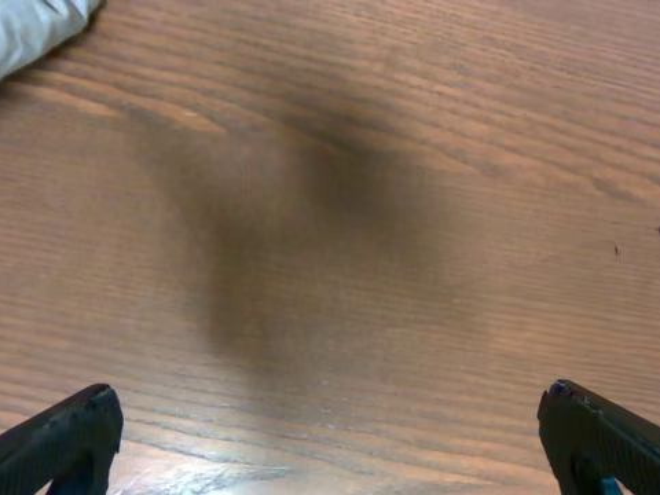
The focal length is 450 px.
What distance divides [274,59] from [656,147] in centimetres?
26.9

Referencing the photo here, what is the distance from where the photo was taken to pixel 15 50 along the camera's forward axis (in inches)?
8.88

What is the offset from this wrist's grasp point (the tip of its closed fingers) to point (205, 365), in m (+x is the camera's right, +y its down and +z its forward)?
(-0.065, 0.028, 0.141)

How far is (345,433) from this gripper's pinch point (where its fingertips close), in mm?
156

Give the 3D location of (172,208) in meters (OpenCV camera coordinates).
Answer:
(-0.089, -0.022, 0.253)

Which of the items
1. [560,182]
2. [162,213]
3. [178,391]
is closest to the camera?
[178,391]

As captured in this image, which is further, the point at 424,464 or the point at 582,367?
the point at 582,367

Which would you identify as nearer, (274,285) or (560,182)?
(274,285)

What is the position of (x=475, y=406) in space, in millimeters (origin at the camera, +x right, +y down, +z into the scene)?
(81, 89, 249)

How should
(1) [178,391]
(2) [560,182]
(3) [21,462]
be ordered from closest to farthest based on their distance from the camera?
(3) [21,462]
(1) [178,391]
(2) [560,182]

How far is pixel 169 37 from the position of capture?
0.914 feet

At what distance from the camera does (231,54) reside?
281mm

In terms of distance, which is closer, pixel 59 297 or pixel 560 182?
pixel 59 297

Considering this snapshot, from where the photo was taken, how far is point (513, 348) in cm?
26.0

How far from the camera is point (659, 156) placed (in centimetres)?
30.6

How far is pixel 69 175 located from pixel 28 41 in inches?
2.74

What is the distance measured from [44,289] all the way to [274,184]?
135 millimetres

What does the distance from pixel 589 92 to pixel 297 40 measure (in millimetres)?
206

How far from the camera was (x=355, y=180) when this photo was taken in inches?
10.70

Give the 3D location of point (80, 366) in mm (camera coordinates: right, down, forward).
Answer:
(-128, 61, 228)

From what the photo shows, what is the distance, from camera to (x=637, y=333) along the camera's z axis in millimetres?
273

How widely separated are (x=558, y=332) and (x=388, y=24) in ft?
0.748

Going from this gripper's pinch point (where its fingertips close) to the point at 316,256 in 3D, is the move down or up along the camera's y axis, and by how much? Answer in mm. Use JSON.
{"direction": "up", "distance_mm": 29}

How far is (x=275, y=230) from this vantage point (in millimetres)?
258

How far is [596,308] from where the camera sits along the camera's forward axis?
27.3 cm

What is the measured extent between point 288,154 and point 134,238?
0.329 feet

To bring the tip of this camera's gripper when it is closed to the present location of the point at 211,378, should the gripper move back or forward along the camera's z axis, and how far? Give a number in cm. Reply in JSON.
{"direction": "forward", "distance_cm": 14.0}
